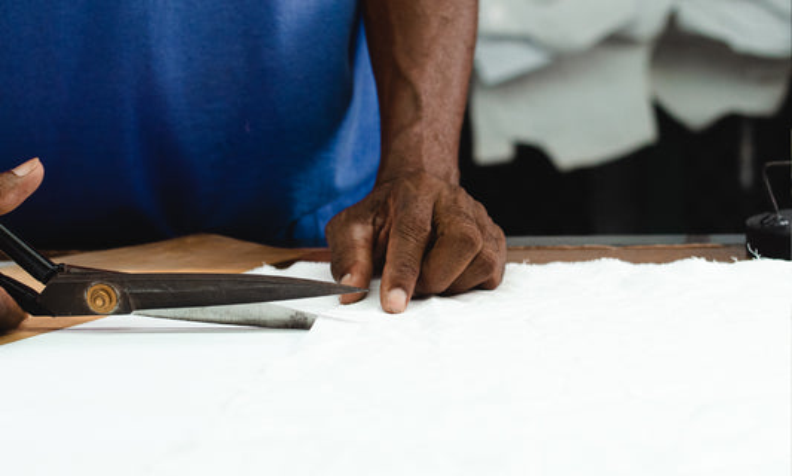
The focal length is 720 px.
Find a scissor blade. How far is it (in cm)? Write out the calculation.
Position in the image: (176, 290)
Opposite edges: (42, 293), (360, 290)
Size in the image = √((360 - 42)² + (293 - 290)²) = 318 px
Real size ≈ 18.0 cm
Depth = focal length · real size / size in the image = 720 · 18.0 / 318 = 40.8 cm
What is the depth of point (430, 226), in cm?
52.1
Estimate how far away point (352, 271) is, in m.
0.510
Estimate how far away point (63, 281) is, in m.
0.408
